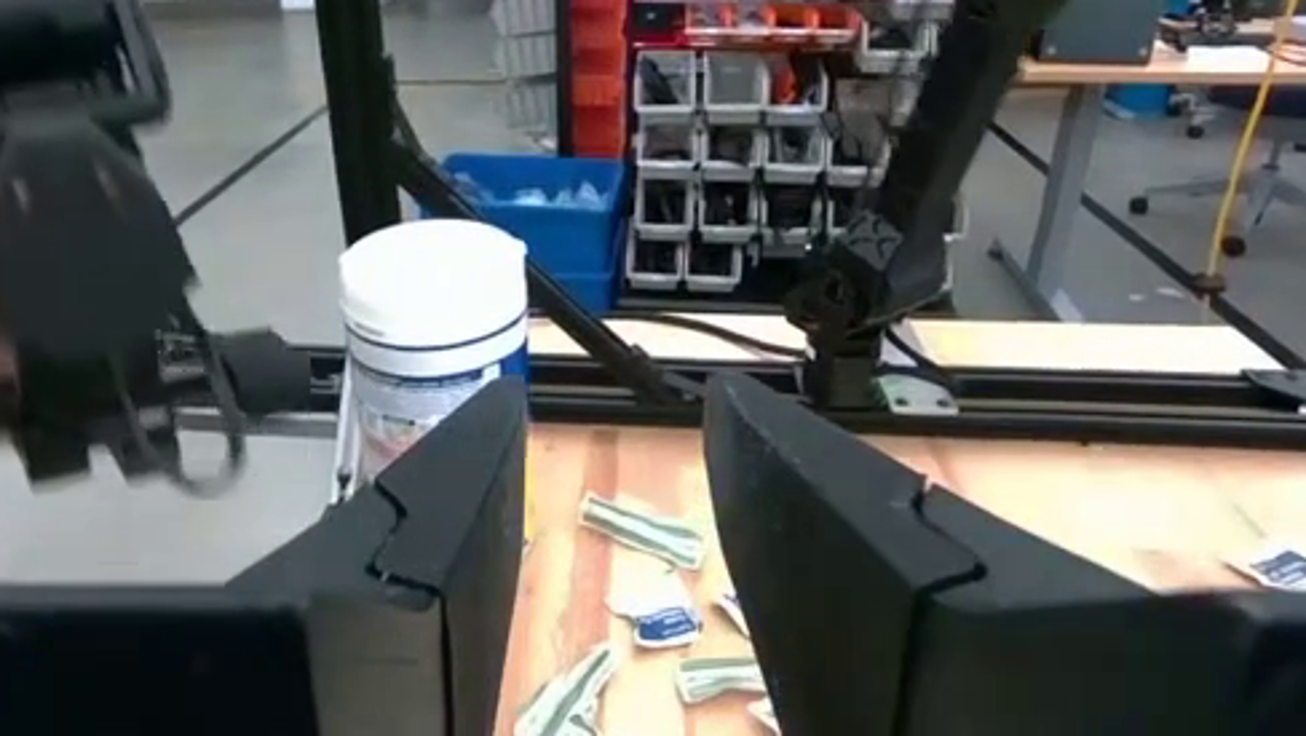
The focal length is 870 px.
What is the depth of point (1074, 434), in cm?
64.5
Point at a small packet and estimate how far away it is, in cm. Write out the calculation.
Position in the image: (651, 606)
Edge pixels: (642, 587), (674, 646)
Size in the image = √((674 - 642)² + (646 - 587)²) = 67 px
Physical size ≈ 4.0 cm
Depth = focal length · physical size / size in the image = 870 · 4.0 / 67 = 51.9 cm
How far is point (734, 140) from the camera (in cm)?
223.5
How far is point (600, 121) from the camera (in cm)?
264.4
